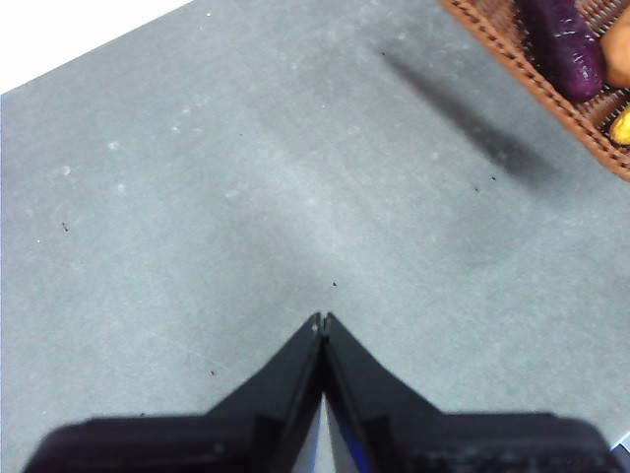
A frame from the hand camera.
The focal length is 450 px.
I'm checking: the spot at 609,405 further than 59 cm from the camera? nope
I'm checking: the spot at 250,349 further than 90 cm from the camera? nope
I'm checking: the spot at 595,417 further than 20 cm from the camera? yep
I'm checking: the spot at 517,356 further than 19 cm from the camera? yep
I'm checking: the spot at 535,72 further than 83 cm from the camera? nope
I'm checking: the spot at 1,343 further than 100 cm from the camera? nope
